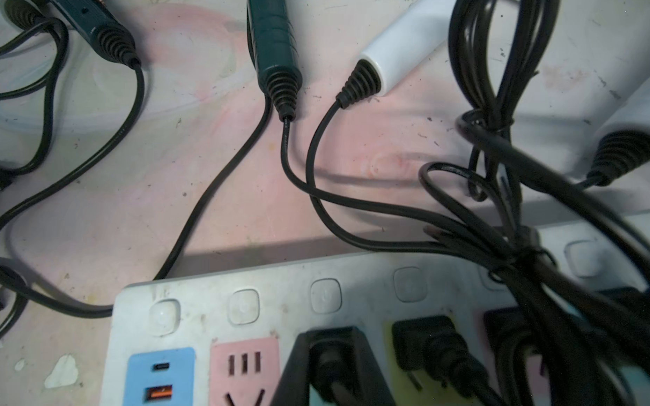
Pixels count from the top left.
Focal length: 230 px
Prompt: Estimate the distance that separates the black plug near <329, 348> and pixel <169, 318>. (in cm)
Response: 8.1 cm or so.

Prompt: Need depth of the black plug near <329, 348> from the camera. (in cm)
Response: Its depth is about 8.0 cm.

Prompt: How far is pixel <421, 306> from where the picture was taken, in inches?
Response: Approximately 4.1 in.

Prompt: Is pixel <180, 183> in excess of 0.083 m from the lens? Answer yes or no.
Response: Yes

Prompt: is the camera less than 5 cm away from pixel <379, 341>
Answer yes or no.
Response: No

